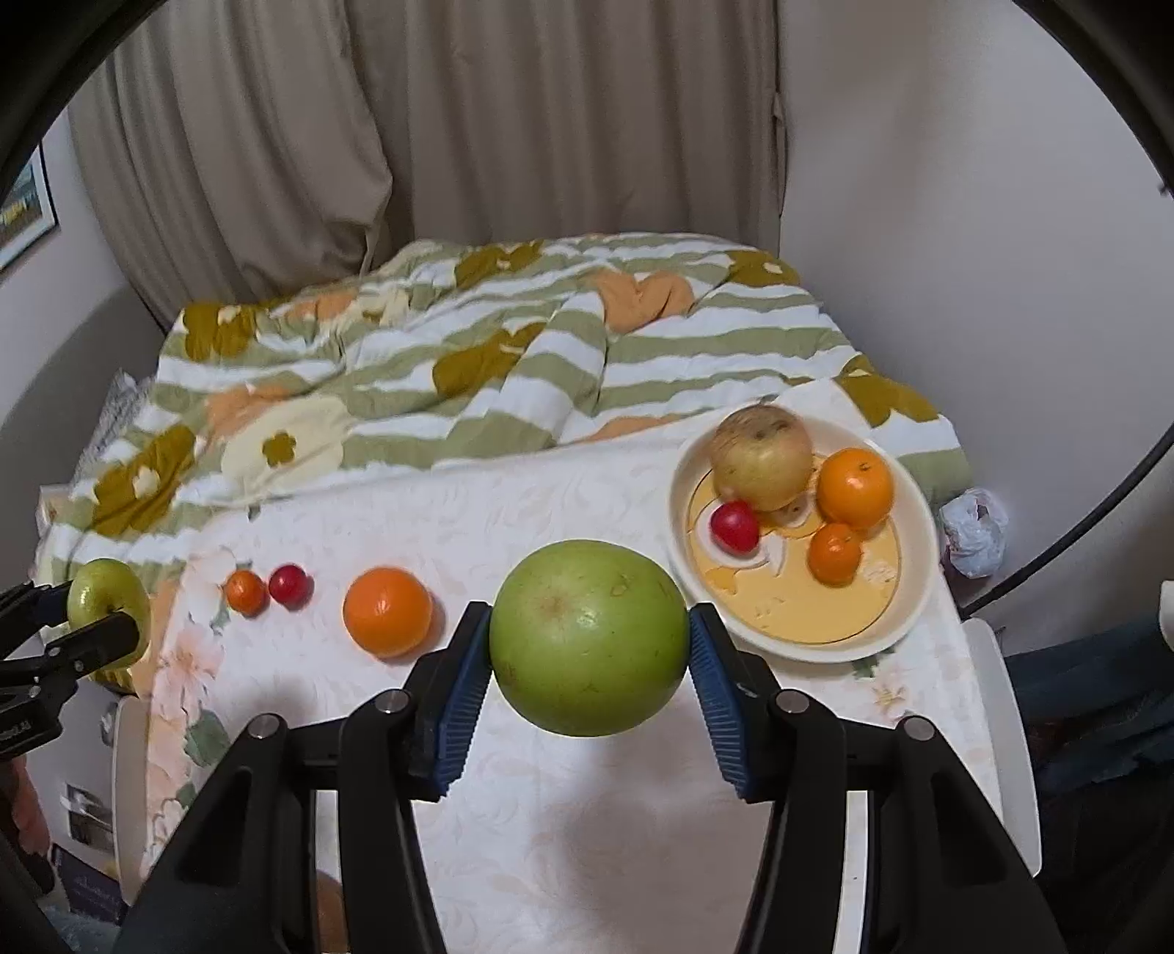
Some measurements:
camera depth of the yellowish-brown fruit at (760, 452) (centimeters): 26.0
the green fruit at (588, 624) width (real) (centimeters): 4.8
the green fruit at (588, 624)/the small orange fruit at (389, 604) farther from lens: small orange fruit
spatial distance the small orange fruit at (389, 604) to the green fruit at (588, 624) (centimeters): 18.9
